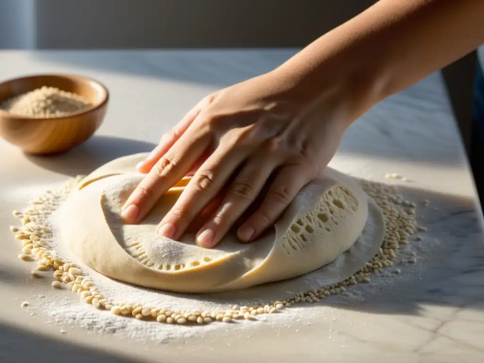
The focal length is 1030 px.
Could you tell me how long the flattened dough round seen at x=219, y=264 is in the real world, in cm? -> 20.0
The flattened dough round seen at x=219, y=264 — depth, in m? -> 0.671
